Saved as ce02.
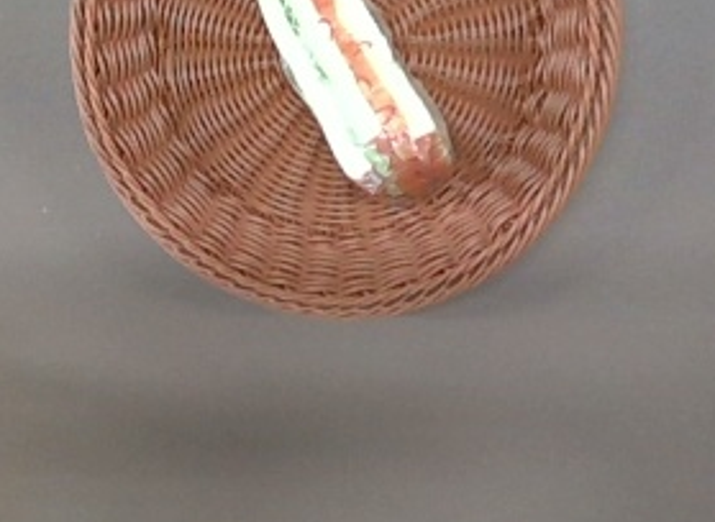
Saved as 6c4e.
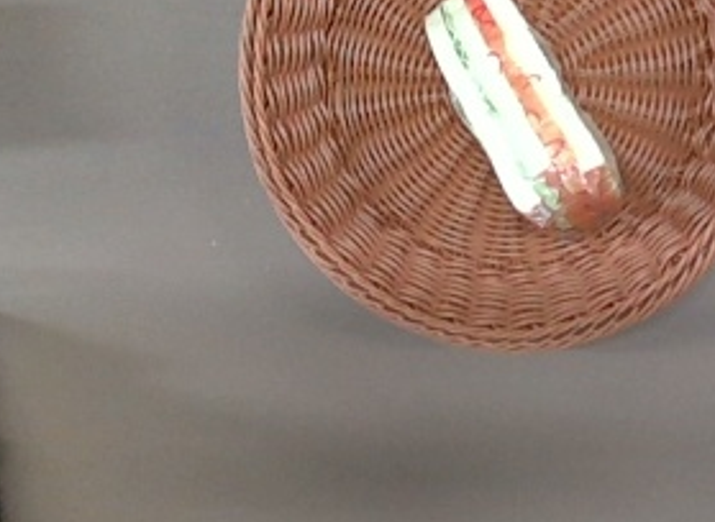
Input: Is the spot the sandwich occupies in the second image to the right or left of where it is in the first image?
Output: right
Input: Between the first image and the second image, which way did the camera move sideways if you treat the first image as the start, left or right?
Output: left
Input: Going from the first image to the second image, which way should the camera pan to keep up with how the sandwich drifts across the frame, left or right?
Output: right
